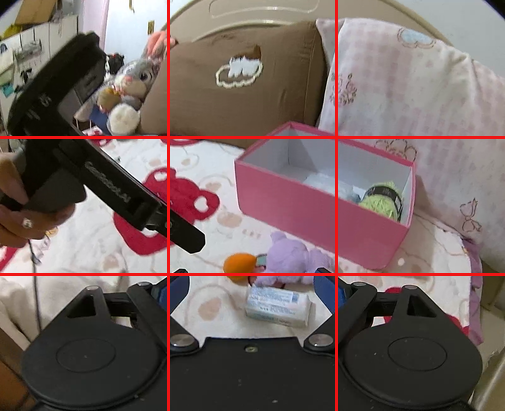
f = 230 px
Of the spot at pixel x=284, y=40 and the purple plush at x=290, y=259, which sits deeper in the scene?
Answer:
The spot at pixel x=284, y=40
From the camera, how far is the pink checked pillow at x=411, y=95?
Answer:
0.312 metres
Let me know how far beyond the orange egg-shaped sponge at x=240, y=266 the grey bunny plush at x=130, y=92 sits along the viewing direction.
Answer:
0.361 metres
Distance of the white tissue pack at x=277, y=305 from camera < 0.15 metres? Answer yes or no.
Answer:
No
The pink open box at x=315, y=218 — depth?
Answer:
0.329 metres
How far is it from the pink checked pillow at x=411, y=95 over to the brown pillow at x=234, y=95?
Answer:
0.397 metres
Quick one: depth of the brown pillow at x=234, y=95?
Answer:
0.513 metres
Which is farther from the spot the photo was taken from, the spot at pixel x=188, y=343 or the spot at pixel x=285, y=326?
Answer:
The spot at pixel x=285, y=326
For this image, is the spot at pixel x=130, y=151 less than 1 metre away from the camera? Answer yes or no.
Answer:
Yes
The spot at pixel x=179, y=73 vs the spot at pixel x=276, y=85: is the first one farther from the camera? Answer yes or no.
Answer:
Yes
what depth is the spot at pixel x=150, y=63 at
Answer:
0.682 metres
